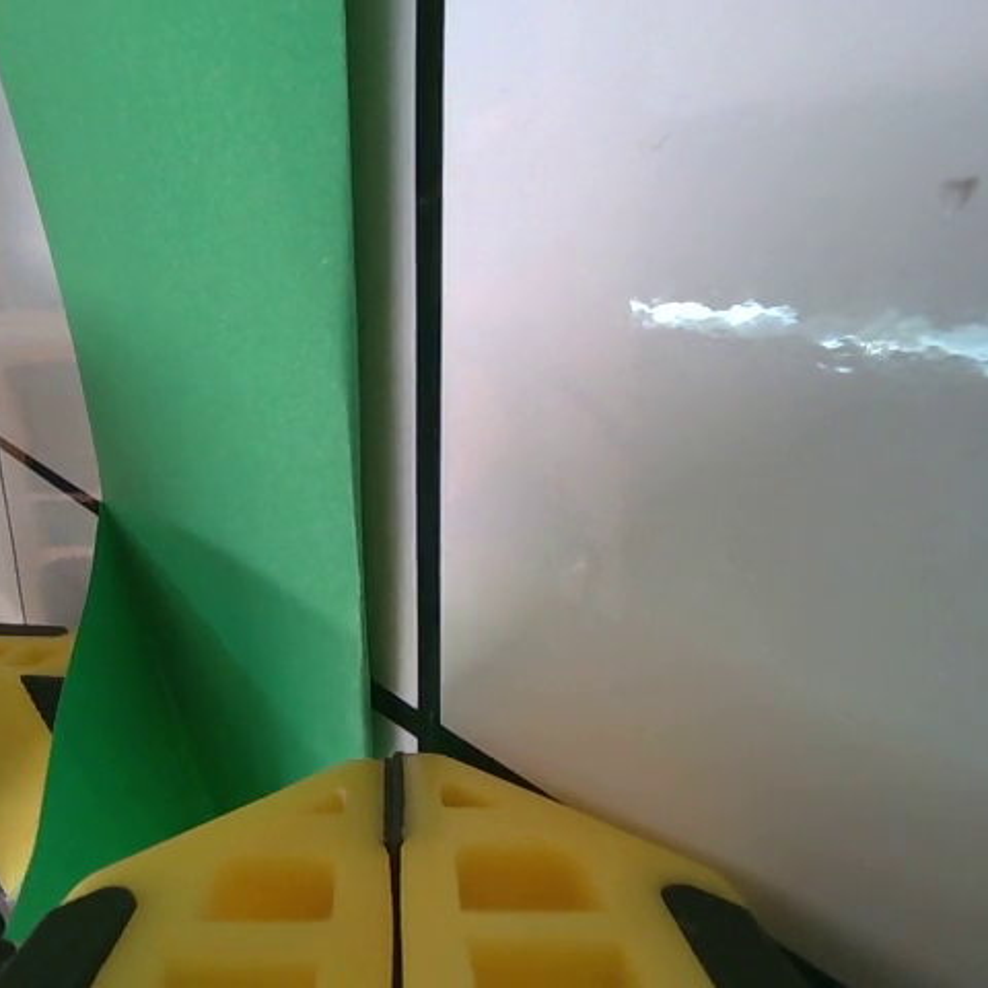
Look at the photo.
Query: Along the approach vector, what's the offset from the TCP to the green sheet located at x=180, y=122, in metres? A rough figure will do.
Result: 0.05 metres
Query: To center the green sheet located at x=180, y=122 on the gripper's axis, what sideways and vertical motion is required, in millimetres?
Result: 28 millimetres left / 70 millimetres up
